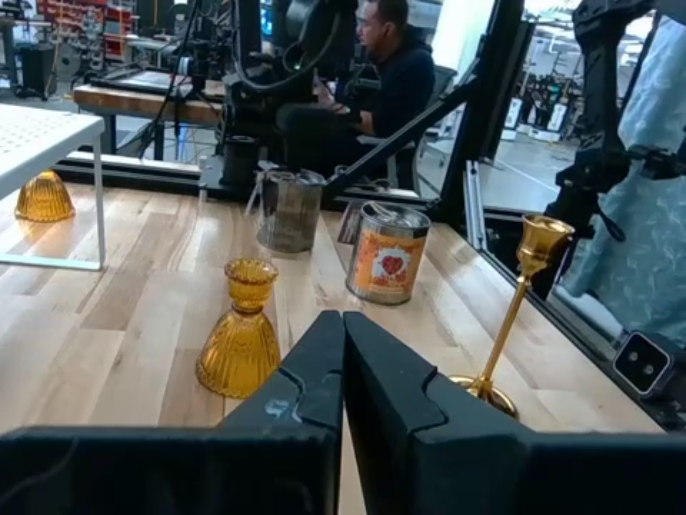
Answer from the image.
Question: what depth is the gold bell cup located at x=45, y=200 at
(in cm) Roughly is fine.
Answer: Depth: 58cm.

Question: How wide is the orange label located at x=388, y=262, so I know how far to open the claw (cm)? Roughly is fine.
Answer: Roughly 7cm.

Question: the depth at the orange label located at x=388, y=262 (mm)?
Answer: About 491mm from the camera.

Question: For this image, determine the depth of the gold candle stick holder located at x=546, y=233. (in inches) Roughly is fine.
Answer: Around 12in.

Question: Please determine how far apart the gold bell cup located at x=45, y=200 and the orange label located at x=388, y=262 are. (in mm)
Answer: It's about 431mm.

